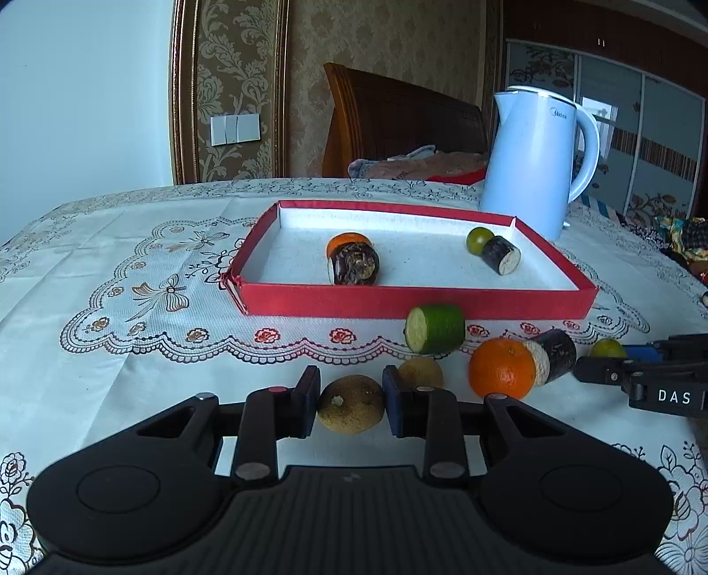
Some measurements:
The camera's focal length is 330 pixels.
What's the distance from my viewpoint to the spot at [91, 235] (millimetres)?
Seen from the camera, the spot at [91, 235] lies at a depth of 375 mm.
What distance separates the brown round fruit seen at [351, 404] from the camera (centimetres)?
From where the picture was taken, the brown round fruit seen at [351, 404] is about 13.0 cm away.
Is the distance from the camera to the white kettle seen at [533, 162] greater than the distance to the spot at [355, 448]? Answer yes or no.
yes
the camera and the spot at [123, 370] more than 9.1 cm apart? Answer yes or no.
yes
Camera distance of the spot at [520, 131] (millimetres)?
The spot at [520, 131] is at a depth of 397 mm.
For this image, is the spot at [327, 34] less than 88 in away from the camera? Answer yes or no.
yes
